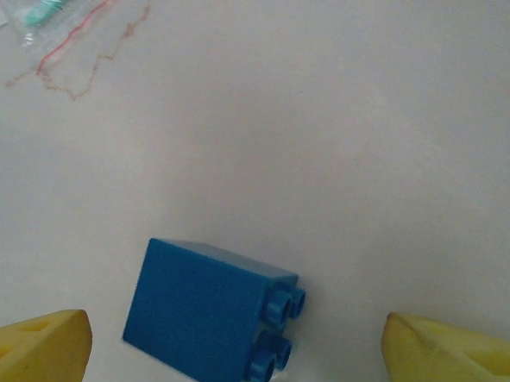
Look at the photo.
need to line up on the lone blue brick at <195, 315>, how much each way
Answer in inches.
Move 0.4 inches to the left and 0.3 inches up.
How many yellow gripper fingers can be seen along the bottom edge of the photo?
Two
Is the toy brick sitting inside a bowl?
No
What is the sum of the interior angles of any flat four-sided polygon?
360 degrees
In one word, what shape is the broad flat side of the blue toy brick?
Rectangle
